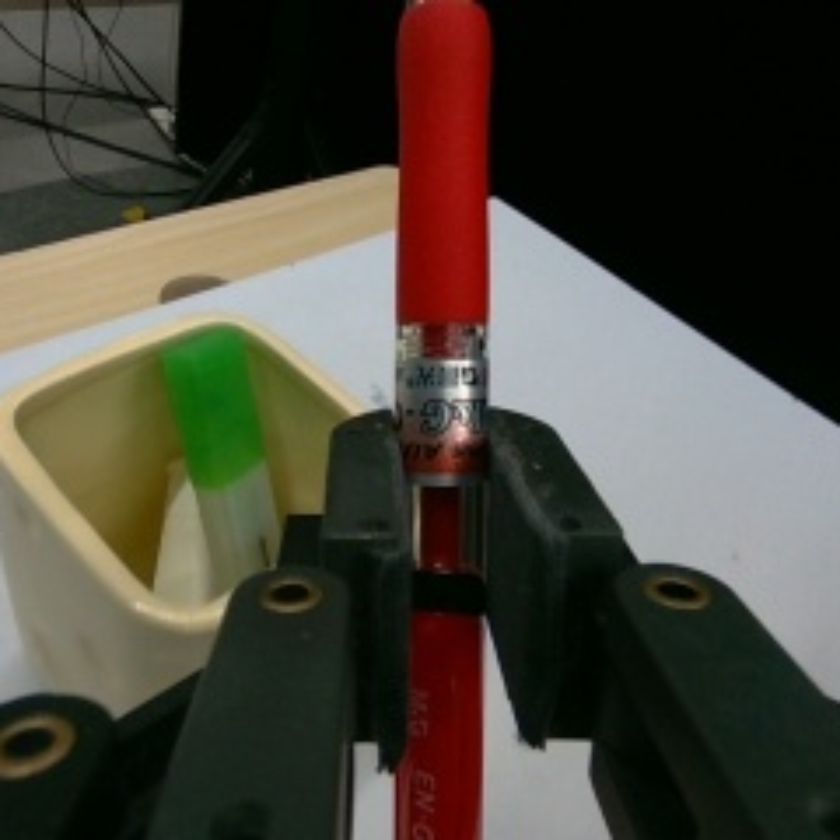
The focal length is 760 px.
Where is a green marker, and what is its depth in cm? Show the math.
Location: (208, 369)
Edges: (187, 467), (262, 452)
Size in the image = √((262 - 187)² + (467 - 452)²) = 76 px
Actual size ≈ 2.1 cm
Depth = focal length · actual size / size in the image = 760 · 2.1 / 76 = 21.0 cm
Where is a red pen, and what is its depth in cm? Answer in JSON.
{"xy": [442, 50], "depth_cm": 10.7}
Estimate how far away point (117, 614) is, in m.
0.155
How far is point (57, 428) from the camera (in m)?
0.193
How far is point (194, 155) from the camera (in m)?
1.743
